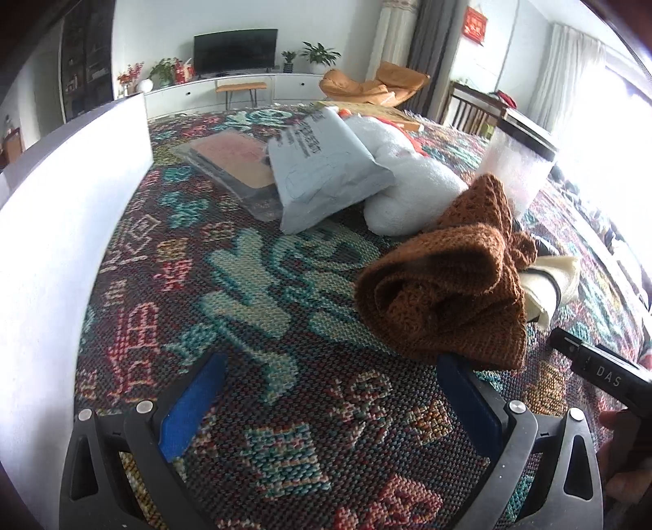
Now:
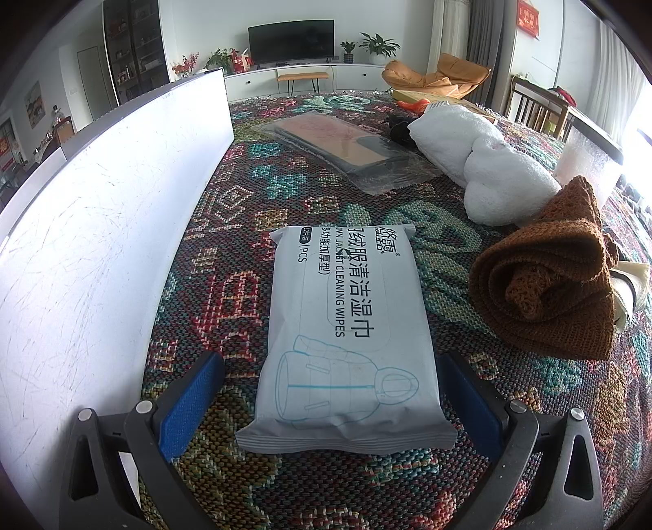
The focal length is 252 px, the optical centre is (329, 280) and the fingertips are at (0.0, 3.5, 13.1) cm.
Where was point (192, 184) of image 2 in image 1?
[107, 216]
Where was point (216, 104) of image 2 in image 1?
[133, 131]
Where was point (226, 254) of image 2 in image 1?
[132, 286]
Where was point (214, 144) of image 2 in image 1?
[130, 172]
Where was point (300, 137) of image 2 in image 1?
[208, 160]
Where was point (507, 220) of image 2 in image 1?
[410, 228]
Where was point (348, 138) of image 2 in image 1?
[253, 158]
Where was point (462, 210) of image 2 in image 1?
[362, 223]
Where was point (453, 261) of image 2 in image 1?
[344, 279]
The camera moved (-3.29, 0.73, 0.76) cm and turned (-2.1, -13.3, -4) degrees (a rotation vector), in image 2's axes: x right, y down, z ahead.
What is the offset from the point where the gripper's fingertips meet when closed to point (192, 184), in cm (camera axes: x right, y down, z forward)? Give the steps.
Same point in image 1: (107, 216)
Lens distortion: too large to triangulate
Estimated depth ≈ 17.1 cm
Right of the camera ≈ -11.1 cm
Down from the camera ≈ -7.8 cm
From the fingertips = (right, down, depth) - fingertips = (-11.1, -7.8, 17.1) - (0.0, 3.5, 13.1) = (-11.1, -11.3, 4.0) cm
Would closing now pinch that exact spot? no
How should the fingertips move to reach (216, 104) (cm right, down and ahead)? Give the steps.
Same point in image 1: (133, 131)
Lens distortion: too large to triangulate
Estimated depth ≈ 19.3 cm
Right of the camera ≈ -11.7 cm
Down from the camera ≈ -18.1 cm
From the fingertips = (right, down, depth) - fingertips = (-11.7, -18.1, 19.3) - (0.0, 3.5, 13.1) = (-11.7, -21.6, 6.2) cm
Would closing now pinch that exact spot? no
